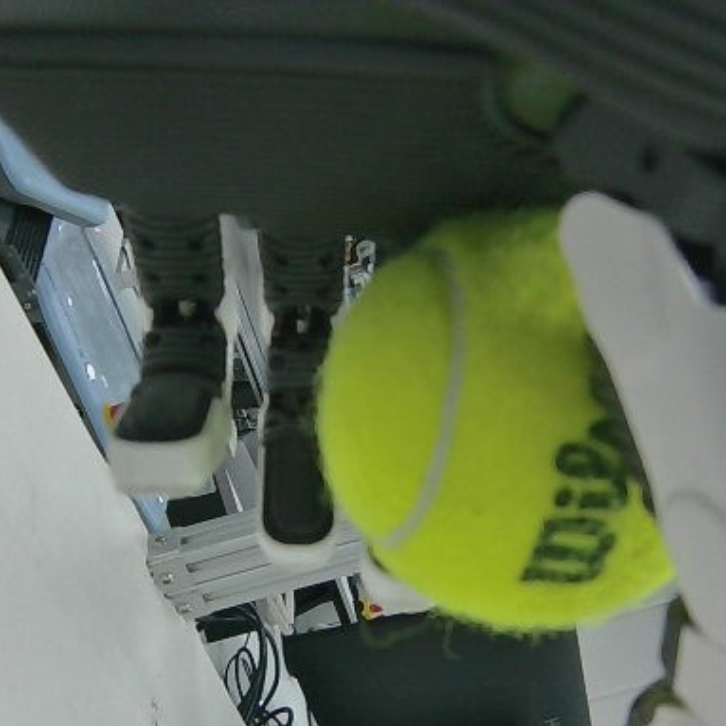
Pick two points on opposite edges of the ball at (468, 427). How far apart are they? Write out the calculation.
Actual size ≈ 5.3 cm
Endpoints: (410, 249), (535, 632)
Apparent size = √((535 - 410)² + (632 - 249)²) = 403 px
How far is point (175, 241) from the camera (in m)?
0.155
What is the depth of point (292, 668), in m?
1.024
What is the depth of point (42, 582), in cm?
44.5
